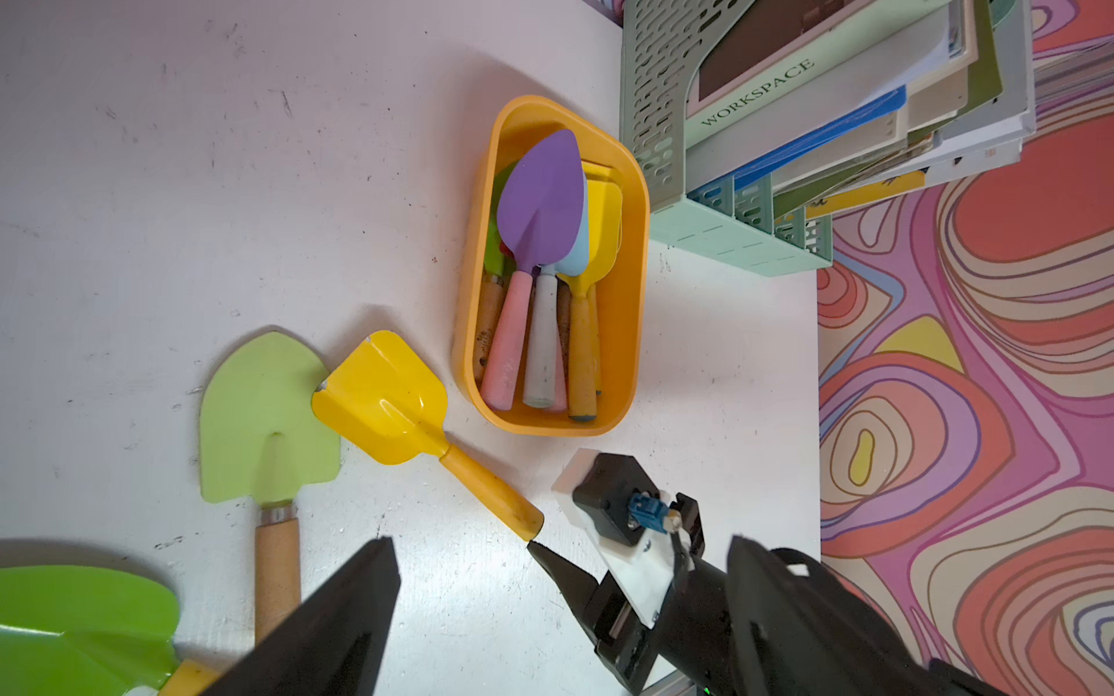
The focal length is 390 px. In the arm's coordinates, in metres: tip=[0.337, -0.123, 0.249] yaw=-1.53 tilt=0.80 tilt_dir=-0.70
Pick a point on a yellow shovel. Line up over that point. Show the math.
Yellow shovel: at (380, 399)
Going straight down, the gripper lands at: (378, 442)
Gap right in the image: about 0.000 m
Gap up in the image: about 0.029 m
Image right, in the arm's axes = (cos(yaw), sin(yaw)) = (cos(-1.53), sin(-1.53)) = (0.041, -0.999)
Image up, in the arm's axes = (-sin(yaw), cos(yaw)) = (0.999, 0.041)
Move = gap right * image right + gap up * image up = 0.000 * (0.041, -0.999) + 0.029 * (0.999, 0.041) = (0.029, 0.001) m
Target = tip + move = (0.337, -0.123) + (0.029, 0.001) = (0.366, -0.122) m
Distance to move = sqrt(0.029^2 + 0.001^2) = 0.029 m
Lined up already (within 0.02 m)? 0.029 >= 0.02, so no
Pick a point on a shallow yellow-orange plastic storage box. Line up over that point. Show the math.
Shallow yellow-orange plastic storage box: at (531, 117)
Going straight down, the gripper lands at: (378, 442)
Gap right in the image: about 0.097 m
Gap up in the image: about 0.240 m
Image right, in the arm's axes = (cos(yaw), sin(yaw)) = (cos(-1.53), sin(-1.53)) = (0.041, -0.999)
Image up, in the arm's axes = (-sin(yaw), cos(yaw)) = (0.999, 0.041)
Move = gap right * image right + gap up * image up = 0.097 * (0.041, -0.999) + 0.240 * (0.999, 0.041) = (0.244, -0.087) m
Target = tip + move = (0.337, -0.123) + (0.244, -0.087) = (0.581, -0.210) m
Distance to move = sqrt(0.244^2 + (-0.087)^2) = 0.259 m
Lined up already (within 0.02 m)? 0.259 >= 0.02, so no
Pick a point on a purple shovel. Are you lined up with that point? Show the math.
Purple shovel: at (539, 211)
Going straight down, the gripper lands at: (378, 442)
Gap right in the image: about 0.109 m
Gap up in the image: about 0.172 m
Image right, in the arm's axes = (cos(yaw), sin(yaw)) = (cos(-1.53), sin(-1.53)) = (0.041, -0.999)
Image up, in the arm's axes = (-sin(yaw), cos(yaw)) = (0.999, 0.041)
Move = gap right * image right + gap up * image up = 0.109 * (0.041, -0.999) + 0.172 * (0.999, 0.041) = (0.176, -0.102) m
Target = tip + move = (0.337, -0.123) + (0.176, -0.102) = (0.513, -0.225) m
Distance to move = sqrt(0.176^2 + (-0.102)^2) = 0.203 m
Lined up (within 0.02 m)? 0.203 >= 0.02, so no
